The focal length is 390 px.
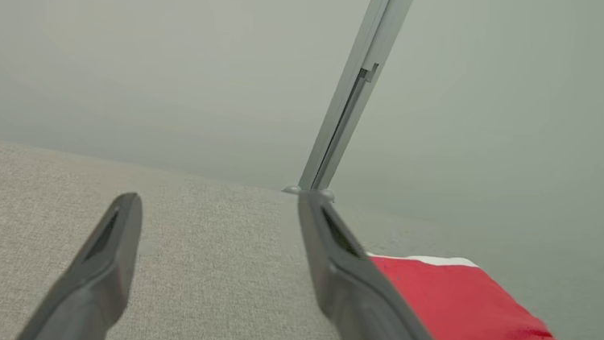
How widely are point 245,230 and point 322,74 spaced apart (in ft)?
1.350

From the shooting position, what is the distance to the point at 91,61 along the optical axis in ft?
1.917

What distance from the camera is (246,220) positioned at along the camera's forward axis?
1.244ft

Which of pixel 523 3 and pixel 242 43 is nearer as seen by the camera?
pixel 242 43

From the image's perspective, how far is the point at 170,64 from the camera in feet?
2.038

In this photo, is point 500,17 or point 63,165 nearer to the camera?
point 63,165

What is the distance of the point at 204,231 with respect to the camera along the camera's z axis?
1.109 ft

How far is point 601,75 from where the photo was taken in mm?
843

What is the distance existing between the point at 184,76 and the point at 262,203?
1.059ft

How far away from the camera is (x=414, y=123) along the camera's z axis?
79.9 centimetres

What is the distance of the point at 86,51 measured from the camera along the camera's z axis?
57.6 cm

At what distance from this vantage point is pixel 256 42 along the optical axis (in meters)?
0.646

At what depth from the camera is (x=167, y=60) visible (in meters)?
0.618

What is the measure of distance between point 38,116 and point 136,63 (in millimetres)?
190

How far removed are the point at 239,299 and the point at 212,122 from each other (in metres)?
0.457

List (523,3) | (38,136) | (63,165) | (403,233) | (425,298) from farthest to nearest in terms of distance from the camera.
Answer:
1. (523,3)
2. (38,136)
3. (403,233)
4. (63,165)
5. (425,298)

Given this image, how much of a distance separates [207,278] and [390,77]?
1.868 ft

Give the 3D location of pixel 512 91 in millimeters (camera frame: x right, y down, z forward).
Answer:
(385, -146, 815)

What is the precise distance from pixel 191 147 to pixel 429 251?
434 millimetres

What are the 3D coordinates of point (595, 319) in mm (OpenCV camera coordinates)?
(288, 149, 437)

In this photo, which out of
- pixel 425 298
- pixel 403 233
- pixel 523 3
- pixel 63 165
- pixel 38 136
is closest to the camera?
pixel 425 298

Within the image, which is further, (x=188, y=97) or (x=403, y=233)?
(x=188, y=97)

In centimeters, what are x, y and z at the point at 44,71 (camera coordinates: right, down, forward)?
(-40.6, -15.8, 56.8)
